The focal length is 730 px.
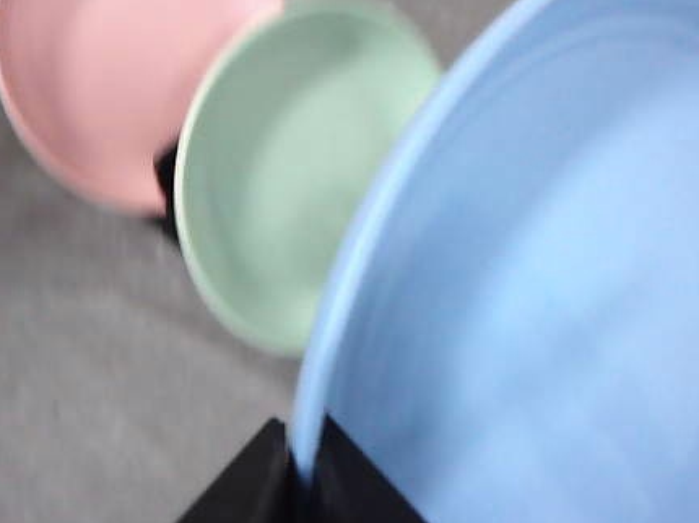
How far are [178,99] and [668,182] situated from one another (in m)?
0.361

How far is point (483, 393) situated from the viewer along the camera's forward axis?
0.546ft

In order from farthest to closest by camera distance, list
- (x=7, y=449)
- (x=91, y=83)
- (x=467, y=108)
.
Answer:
(x=91, y=83)
(x=7, y=449)
(x=467, y=108)

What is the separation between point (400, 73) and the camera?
434mm

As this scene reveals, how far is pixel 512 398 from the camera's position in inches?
6.74

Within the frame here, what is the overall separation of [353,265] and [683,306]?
0.362ft

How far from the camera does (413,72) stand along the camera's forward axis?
434 millimetres

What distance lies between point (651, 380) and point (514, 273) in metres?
0.050

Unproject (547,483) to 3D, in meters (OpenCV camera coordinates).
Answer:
(0.046, 0.053, 0.177)

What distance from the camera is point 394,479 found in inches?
5.98

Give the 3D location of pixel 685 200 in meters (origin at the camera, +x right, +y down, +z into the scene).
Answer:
(0.080, -0.015, 0.182)

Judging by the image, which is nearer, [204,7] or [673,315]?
[673,315]

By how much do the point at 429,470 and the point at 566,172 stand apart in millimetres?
72

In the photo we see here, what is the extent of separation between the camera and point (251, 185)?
1.310 ft

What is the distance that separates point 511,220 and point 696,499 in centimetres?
9.1

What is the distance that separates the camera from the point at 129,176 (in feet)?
1.476

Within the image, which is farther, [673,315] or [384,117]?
[384,117]

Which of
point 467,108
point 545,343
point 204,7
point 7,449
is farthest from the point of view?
point 204,7

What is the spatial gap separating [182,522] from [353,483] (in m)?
0.023

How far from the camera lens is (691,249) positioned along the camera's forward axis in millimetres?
186

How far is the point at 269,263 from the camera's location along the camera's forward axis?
412mm

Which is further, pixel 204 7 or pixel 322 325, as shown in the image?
pixel 204 7

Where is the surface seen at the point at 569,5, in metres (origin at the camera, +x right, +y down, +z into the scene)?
(0.040, -0.046, 0.137)
